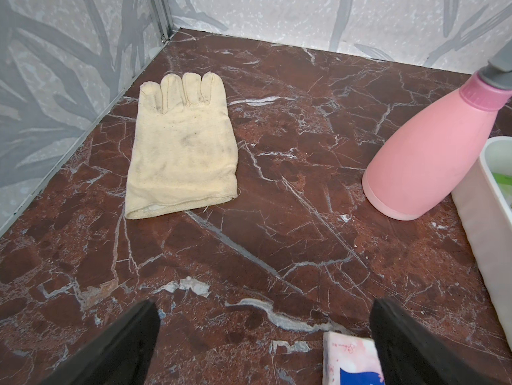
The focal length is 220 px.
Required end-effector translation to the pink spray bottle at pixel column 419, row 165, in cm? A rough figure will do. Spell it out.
fifteen centimetres right, zero centimetres up, fourteen centimetres forward
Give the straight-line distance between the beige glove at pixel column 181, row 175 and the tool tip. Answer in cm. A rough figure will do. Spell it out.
twenty-two centimetres
